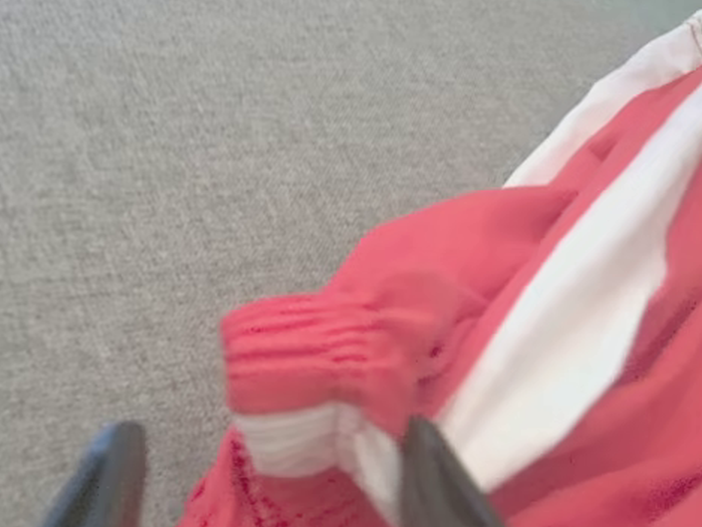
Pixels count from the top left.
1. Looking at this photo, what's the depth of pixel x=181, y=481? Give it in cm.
About 11.7 centimeters
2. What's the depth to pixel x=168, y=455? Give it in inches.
About 4.7 inches
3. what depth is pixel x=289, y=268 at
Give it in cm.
About 15.4 centimeters
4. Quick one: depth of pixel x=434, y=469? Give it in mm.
About 92 millimeters
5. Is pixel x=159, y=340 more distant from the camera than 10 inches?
No
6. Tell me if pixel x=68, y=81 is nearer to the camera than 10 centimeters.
No
